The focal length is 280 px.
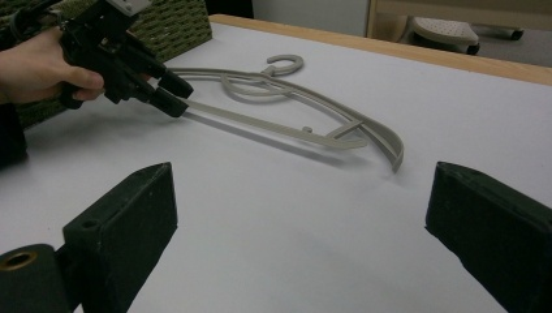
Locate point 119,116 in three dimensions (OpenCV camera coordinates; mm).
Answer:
(-207, -52, 373)

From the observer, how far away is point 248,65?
44.4 cm

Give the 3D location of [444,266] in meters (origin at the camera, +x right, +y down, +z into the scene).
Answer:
(0.115, 0.075, 0.191)

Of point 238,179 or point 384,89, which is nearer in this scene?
point 238,179

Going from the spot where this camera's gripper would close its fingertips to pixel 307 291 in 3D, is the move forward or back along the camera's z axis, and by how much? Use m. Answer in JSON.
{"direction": "forward", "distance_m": 0.077}

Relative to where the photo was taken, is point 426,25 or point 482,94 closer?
point 482,94

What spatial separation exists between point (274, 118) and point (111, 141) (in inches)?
7.70

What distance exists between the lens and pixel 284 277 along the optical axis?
0.650ft

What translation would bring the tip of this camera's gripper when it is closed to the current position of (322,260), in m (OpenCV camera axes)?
(0.025, 0.069, 0.092)

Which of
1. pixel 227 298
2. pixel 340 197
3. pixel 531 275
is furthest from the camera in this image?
pixel 340 197

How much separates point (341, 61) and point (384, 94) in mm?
104

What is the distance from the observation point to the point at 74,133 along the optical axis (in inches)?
13.98

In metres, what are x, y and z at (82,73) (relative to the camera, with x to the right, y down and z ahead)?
(-0.198, -0.085, 0.288)

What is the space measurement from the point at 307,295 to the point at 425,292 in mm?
75

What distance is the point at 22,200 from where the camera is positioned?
27.9 cm

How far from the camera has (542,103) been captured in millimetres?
304

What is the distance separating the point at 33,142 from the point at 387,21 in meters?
1.65

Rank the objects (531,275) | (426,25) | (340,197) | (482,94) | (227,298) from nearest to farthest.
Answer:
(531,275) < (227,298) < (340,197) < (482,94) < (426,25)

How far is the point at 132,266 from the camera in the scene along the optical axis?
0.07 meters

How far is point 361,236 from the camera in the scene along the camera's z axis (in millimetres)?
214

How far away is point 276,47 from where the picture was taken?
1.580ft

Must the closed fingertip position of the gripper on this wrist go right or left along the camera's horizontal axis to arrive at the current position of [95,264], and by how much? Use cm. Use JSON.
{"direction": "left", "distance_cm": 4.7}

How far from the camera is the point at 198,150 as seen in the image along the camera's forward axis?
30.7 centimetres

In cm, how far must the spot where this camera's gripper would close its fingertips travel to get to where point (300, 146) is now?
18.4

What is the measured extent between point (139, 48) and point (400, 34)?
1814mm

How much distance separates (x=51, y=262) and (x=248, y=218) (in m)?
0.19

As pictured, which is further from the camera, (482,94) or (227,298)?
(482,94)
